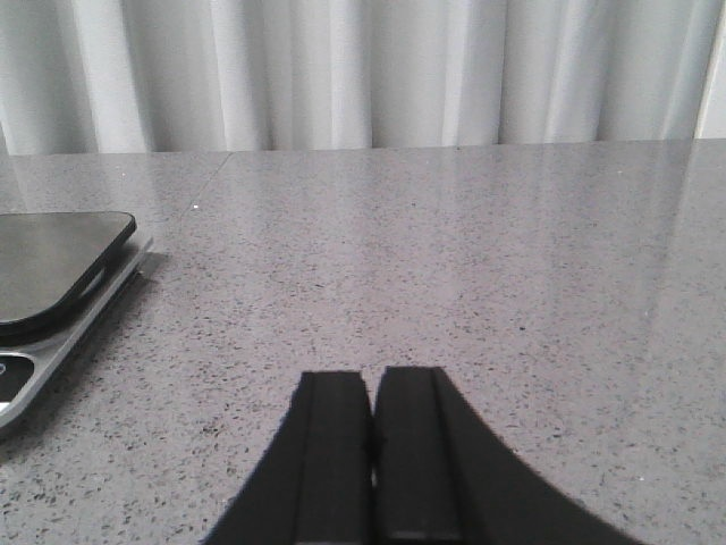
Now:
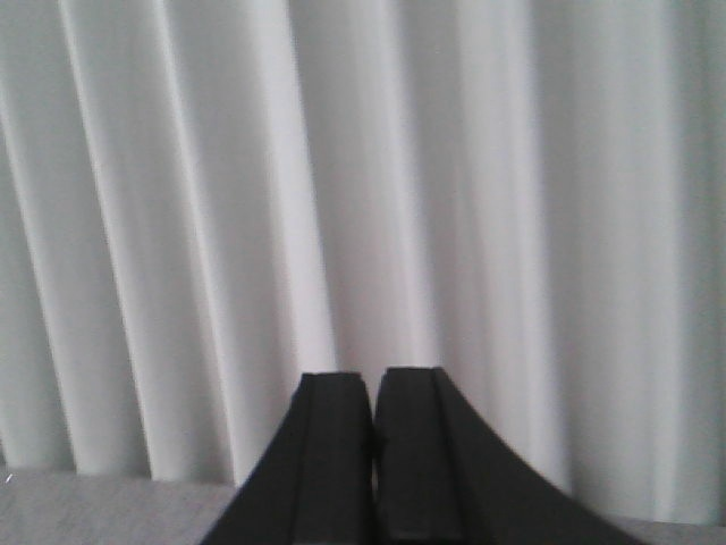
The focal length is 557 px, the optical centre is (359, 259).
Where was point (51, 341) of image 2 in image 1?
out of view
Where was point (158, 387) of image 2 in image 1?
out of view
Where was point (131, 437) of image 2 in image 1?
out of view
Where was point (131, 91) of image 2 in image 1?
out of view
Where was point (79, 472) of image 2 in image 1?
out of view
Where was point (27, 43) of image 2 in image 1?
out of view
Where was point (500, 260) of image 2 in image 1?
out of view
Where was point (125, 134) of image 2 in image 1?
out of view
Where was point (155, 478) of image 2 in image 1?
out of view
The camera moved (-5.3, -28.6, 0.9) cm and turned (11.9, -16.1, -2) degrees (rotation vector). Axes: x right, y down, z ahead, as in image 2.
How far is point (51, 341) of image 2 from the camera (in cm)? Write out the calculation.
In image 1: out of view, so can't triangulate
Estimated depth ≈ 78.6 cm
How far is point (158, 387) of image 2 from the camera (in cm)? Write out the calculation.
In image 1: out of view, so can't triangulate
Estimated depth ≈ 77.5 cm
